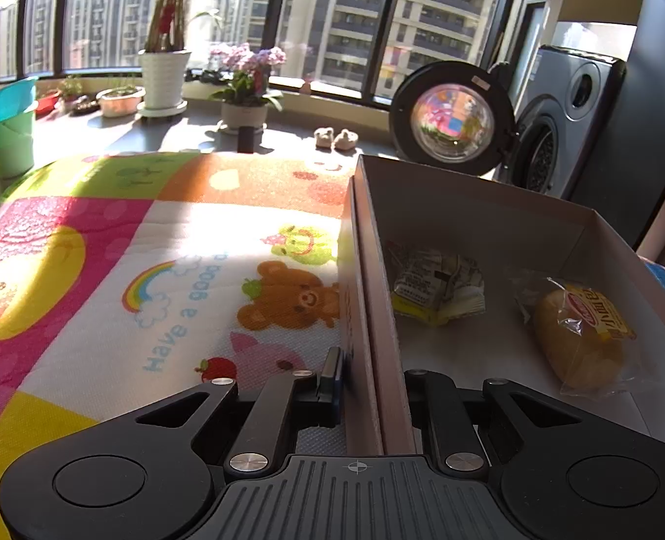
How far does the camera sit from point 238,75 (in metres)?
1.718

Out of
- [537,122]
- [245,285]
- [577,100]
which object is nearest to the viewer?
[245,285]

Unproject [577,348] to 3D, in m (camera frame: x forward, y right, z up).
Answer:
(0.166, 0.134, -0.044)

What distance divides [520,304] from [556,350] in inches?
1.84

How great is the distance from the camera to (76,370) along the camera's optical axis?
0.144 meters

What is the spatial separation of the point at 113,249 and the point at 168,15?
2.092 m

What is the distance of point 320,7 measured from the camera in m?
1.802

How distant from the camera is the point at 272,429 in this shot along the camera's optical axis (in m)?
0.071

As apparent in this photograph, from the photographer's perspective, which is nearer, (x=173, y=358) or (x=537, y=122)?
(x=173, y=358)

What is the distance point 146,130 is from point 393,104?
137.1cm

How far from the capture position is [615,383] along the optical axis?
165mm

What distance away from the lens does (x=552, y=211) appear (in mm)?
225

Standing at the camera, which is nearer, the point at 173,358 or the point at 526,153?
the point at 173,358

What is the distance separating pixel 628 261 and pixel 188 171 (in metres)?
0.369

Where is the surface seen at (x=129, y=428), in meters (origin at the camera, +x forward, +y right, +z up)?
(0.065, -0.044, -0.034)

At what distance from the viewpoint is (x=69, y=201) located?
27.5 centimetres

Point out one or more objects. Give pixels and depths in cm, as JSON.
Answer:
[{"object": "cardboard box", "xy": [478, 204], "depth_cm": 22.1}, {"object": "crumpled wrapped snack", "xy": [436, 285], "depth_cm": 20.1}, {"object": "yellow bread packet", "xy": [581, 336], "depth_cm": 16.8}, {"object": "colourful mat", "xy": [159, 258], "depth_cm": 22.5}]

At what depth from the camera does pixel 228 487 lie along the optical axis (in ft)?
0.173
